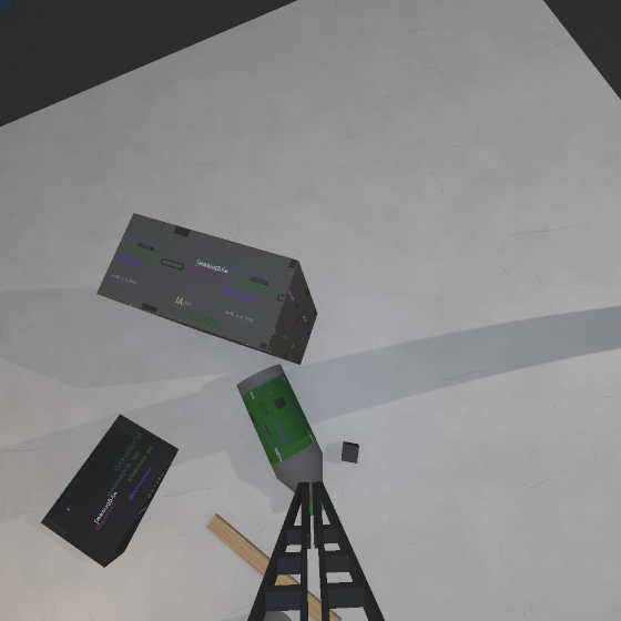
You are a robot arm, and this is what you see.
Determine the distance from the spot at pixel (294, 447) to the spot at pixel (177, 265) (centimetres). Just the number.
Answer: 22.5
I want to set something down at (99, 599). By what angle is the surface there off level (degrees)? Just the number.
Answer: 0
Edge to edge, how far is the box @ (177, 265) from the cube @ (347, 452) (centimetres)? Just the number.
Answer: 10.7
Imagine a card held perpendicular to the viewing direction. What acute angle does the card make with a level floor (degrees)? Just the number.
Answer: 13
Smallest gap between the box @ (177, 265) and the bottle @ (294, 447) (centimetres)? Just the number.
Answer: 0.7
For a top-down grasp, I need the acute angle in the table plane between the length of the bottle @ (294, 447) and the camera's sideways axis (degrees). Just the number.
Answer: 63
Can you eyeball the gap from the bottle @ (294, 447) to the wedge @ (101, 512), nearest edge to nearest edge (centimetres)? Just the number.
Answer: 11.1
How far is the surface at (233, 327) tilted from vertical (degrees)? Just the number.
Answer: 90
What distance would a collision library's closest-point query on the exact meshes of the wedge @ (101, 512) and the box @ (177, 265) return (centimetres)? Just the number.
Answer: 14.3
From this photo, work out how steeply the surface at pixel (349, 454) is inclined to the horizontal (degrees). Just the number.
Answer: 0
